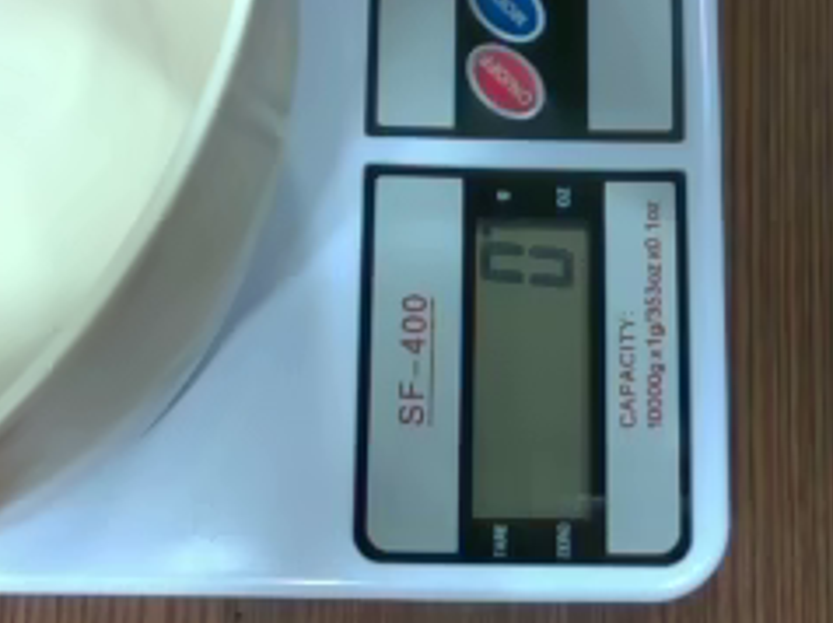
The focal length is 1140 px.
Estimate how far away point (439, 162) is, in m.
0.197
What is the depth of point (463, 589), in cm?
18.8
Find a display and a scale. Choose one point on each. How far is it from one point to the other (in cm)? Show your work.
Display: pixel (537, 250), depth ≈ 19.5 cm
Scale: pixel (442, 432), depth ≈ 19.1 cm
Gap across the image ≈ 3.5 cm
Depth gap = 19.5 − 19.1 = 0.4 cm
Straight-line distance = √(gap across the image² + depth gap²) = √(3.5² + 0.4²) = 3.5 cm
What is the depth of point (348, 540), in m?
0.189
